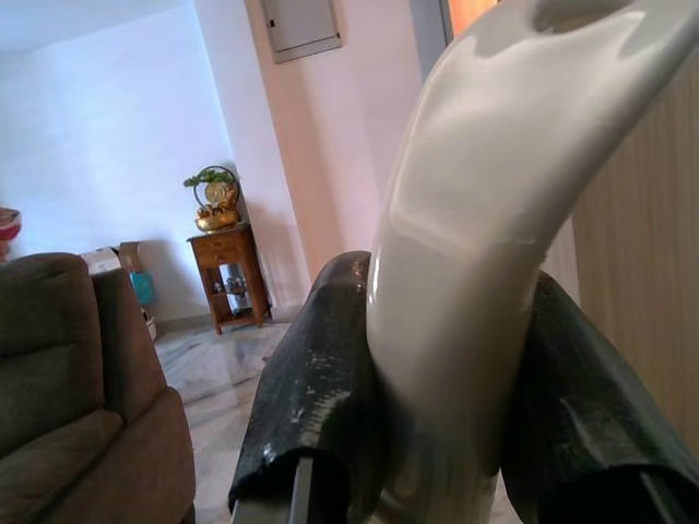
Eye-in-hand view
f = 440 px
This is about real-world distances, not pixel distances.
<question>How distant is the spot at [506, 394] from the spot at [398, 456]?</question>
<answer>The distance is about 1.8 centimeters.</answer>
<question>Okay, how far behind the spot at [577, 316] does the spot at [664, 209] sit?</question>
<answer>My estimate is 84.6 centimeters.</answer>
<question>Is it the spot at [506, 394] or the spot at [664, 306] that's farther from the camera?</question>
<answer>That would be the spot at [664, 306].</answer>
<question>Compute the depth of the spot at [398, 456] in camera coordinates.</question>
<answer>Approximately 6.5 centimeters.</answer>
